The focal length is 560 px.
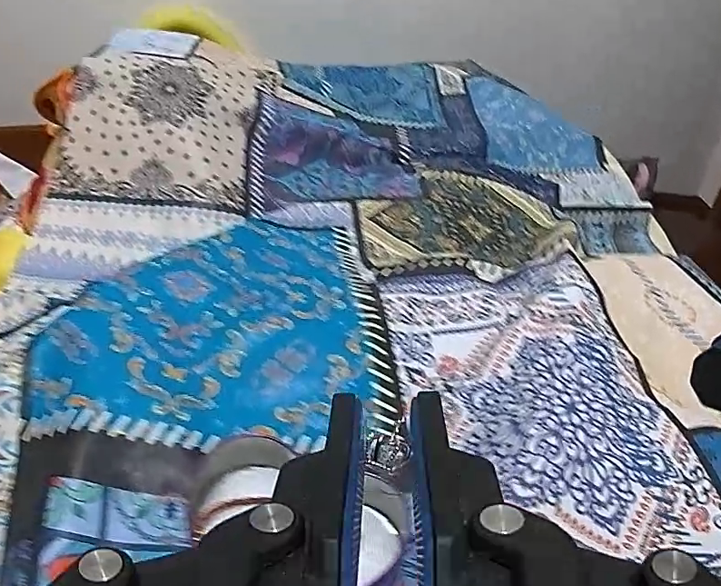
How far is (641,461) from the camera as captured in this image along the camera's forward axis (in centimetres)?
26.5

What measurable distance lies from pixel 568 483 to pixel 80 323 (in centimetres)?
28.5

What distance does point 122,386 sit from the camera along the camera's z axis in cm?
28.5

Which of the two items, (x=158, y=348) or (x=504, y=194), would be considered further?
(x=504, y=194)

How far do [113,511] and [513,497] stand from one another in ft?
0.62

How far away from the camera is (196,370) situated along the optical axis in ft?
1.05

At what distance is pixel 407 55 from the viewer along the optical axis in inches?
58.63

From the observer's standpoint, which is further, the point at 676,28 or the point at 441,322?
the point at 676,28

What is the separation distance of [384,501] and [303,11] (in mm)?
1392

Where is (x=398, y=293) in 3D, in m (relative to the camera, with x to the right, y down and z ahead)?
(0.027, 0.000, 0.397)

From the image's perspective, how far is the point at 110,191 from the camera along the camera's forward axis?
0.54 meters

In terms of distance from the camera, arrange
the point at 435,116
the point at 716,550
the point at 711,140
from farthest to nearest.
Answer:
the point at 711,140 > the point at 435,116 > the point at 716,550

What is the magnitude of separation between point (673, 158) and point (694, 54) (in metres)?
0.46

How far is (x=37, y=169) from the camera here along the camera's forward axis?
2.682ft

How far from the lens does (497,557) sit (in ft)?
0.24

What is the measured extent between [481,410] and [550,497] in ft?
0.27

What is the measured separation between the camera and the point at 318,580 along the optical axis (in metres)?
0.07

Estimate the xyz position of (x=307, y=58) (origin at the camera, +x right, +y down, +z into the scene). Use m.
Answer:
(-0.151, -0.639, 1.434)

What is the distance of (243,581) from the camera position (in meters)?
0.07

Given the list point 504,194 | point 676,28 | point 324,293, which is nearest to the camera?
point 324,293

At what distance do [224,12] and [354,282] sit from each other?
1.19 m

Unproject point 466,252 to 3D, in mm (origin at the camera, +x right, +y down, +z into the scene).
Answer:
(97, -37, 506)
